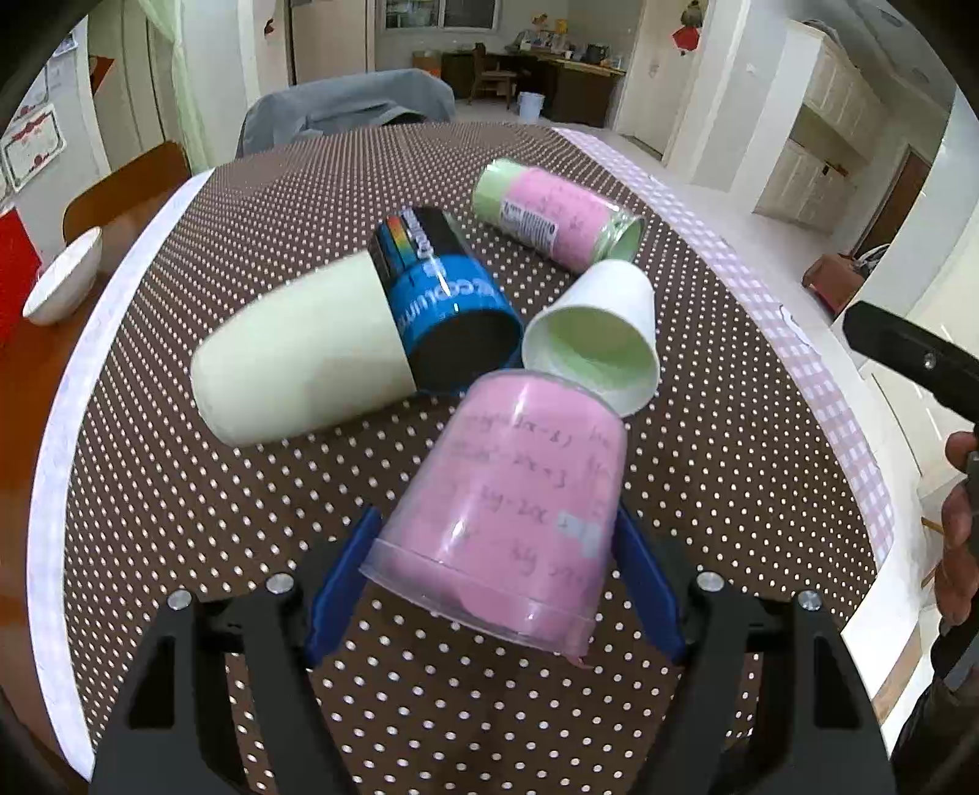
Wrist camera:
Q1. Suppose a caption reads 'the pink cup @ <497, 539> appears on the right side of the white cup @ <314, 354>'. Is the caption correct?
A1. yes

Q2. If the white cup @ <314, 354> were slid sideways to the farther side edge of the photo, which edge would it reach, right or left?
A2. right

